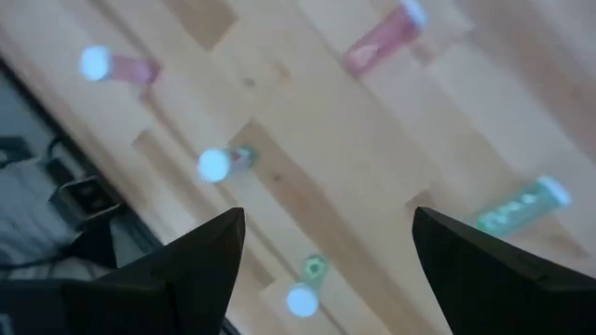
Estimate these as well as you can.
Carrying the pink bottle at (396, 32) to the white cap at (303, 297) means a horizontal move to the left in the frame.
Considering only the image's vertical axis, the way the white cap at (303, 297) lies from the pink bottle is down.
